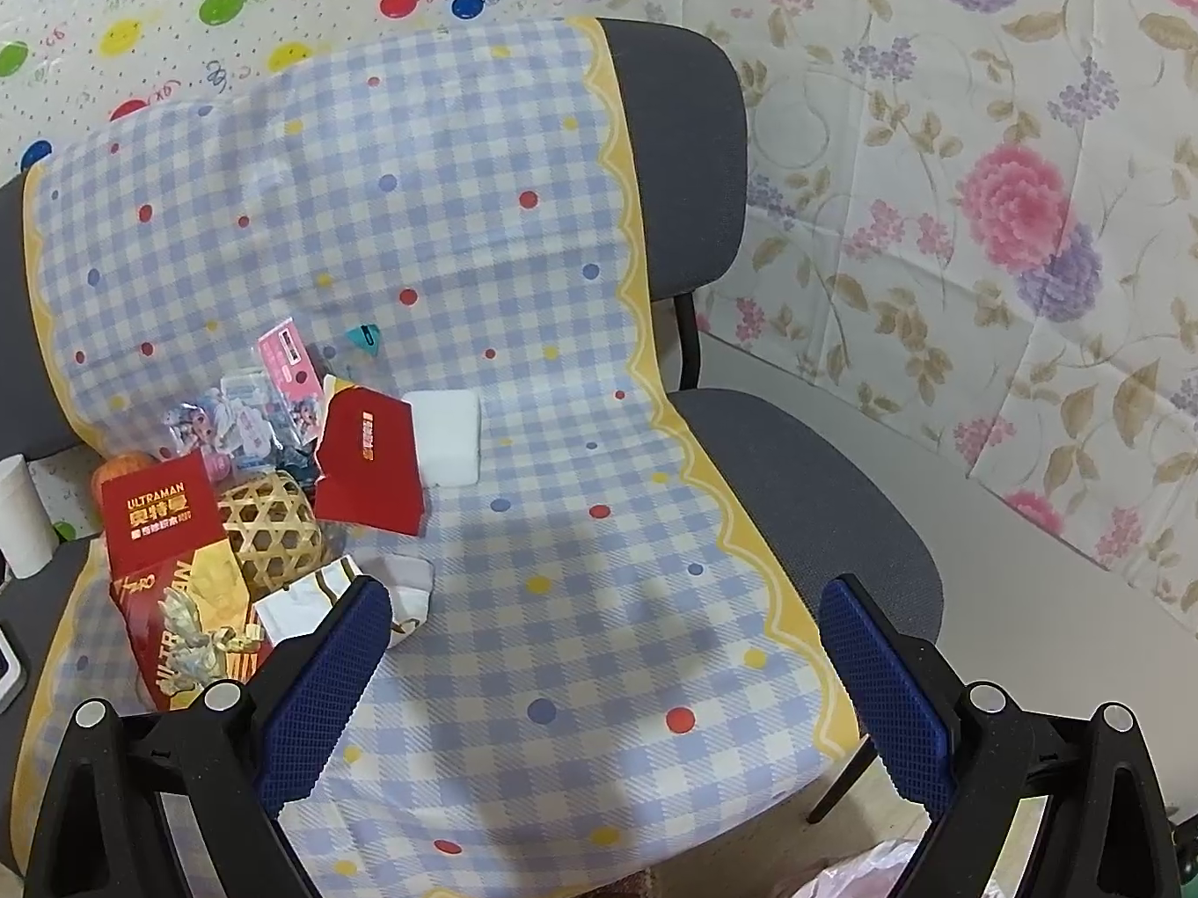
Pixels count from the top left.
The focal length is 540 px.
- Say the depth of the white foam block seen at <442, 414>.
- Approximately 0.436 metres.
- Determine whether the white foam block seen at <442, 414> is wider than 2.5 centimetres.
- Yes.
